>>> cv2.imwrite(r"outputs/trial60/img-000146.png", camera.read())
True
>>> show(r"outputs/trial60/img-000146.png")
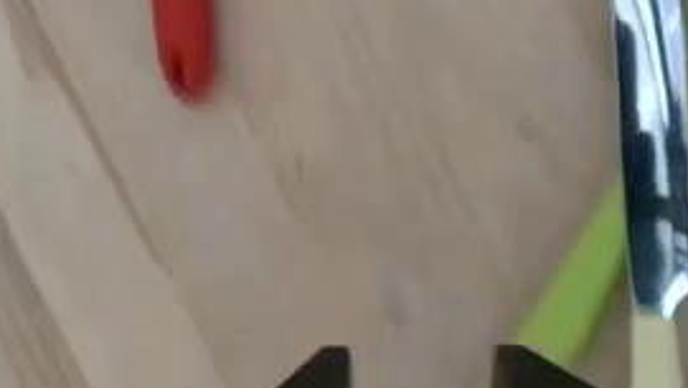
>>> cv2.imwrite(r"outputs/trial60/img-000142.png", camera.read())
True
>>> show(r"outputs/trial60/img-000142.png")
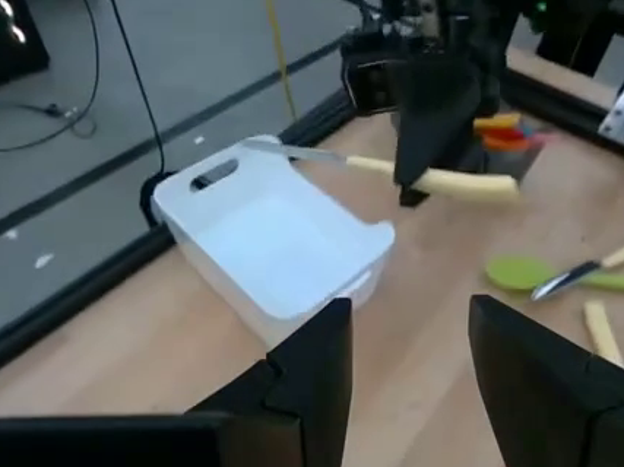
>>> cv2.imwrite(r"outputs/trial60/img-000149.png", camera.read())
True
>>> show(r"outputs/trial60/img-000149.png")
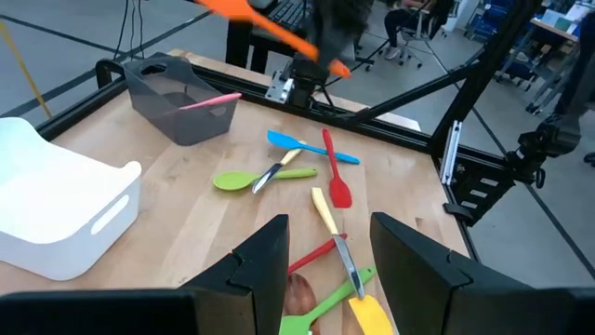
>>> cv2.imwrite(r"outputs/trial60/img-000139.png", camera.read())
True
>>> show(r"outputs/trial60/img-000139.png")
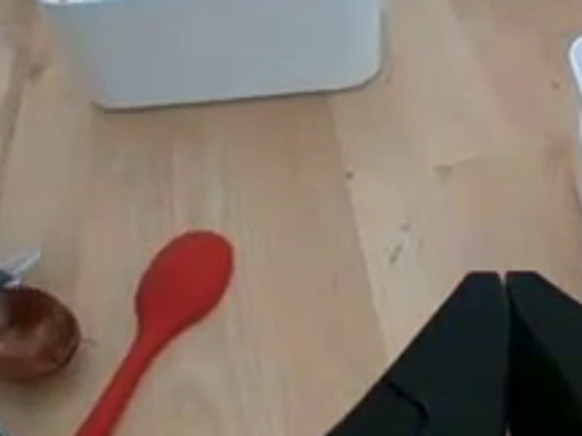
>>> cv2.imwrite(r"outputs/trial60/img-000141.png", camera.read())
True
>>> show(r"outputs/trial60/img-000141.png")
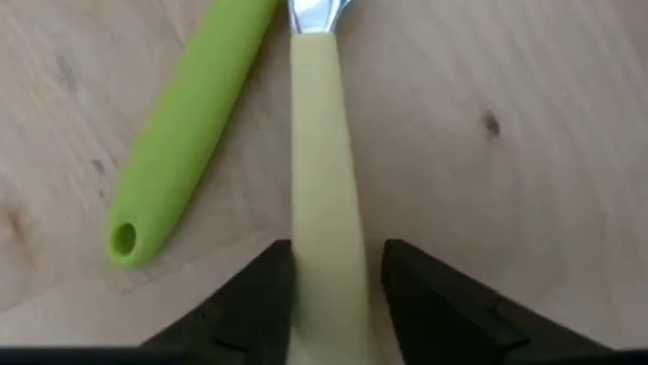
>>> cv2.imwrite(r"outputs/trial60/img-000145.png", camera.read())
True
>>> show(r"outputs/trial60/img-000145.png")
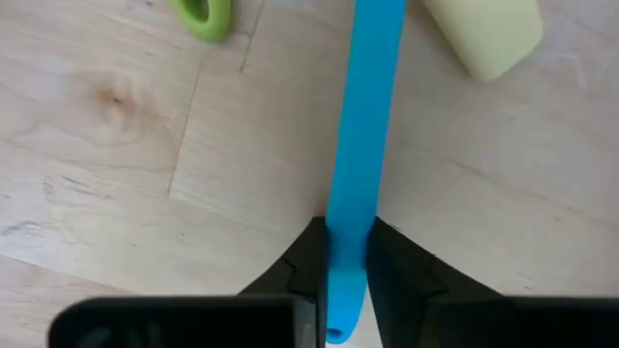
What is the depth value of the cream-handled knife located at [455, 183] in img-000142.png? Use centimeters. 26.8 cm
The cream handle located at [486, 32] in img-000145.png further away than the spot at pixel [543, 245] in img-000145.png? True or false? false
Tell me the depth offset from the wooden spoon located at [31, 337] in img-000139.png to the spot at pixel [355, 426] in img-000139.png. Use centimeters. -34.1 cm
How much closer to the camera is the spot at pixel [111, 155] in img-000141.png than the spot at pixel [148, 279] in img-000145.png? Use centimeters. 3.0 cm
